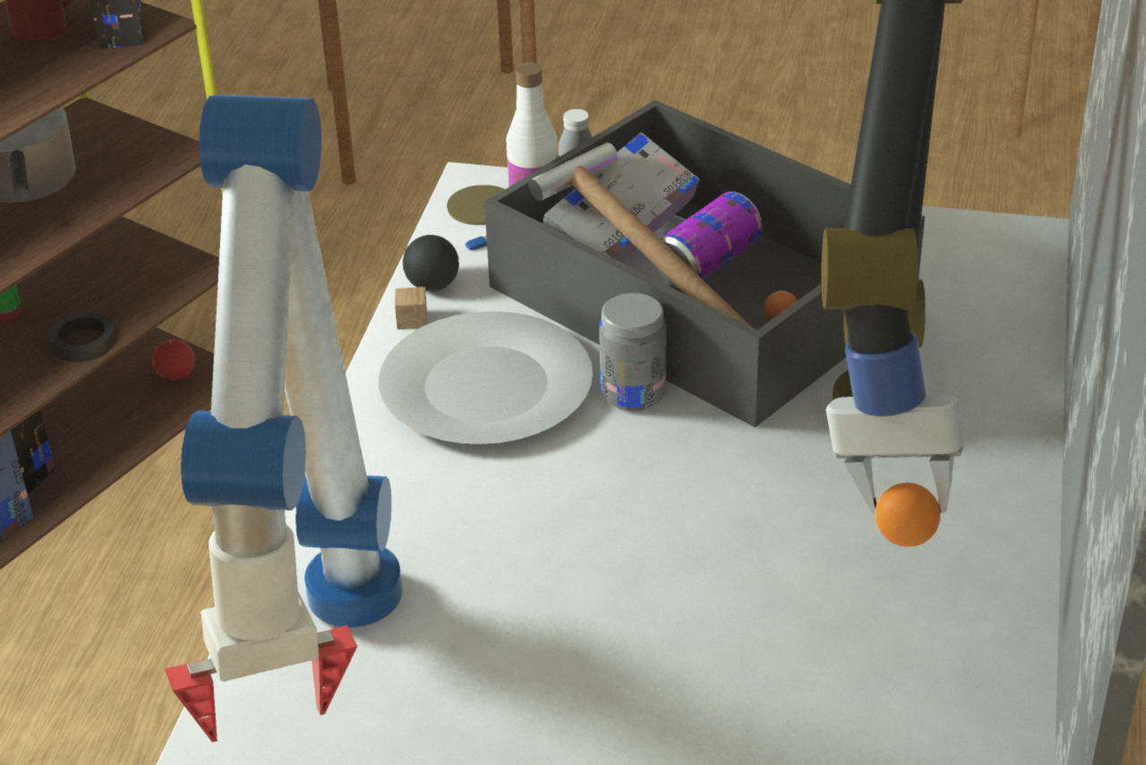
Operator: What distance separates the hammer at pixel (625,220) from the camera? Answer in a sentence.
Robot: The hammer at pixel (625,220) appears at a camera distance of 2.20 m.
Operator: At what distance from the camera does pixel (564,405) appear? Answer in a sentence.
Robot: The distance from the camera to pixel (564,405) comes out to 2.14 m.
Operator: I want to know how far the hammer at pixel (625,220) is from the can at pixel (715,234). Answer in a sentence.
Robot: The vector from the hammer at pixel (625,220) to the can at pixel (715,234) has a length of 0.10 m.
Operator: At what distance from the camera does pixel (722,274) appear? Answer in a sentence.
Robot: The estimated depth of pixel (722,274) from the camera is 2.34 m.
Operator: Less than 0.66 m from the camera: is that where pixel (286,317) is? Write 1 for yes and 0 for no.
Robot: 0
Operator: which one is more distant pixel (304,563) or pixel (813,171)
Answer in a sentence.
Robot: Between pixel (304,563) and pixel (813,171), the object deeper in the scene is pixel (813,171).
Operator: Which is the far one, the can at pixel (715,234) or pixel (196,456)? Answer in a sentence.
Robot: Between the can at pixel (715,234) and pixel (196,456), the one lying at greater depth is the can at pixel (715,234).
